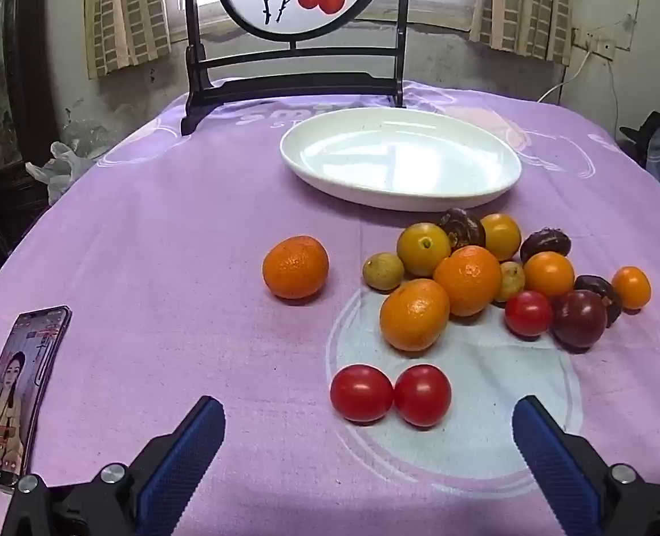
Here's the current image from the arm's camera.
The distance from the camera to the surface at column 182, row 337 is 212 millimeters.
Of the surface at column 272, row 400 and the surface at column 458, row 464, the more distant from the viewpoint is the surface at column 272, row 400.
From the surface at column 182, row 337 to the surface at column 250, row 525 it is 126 millimeters.
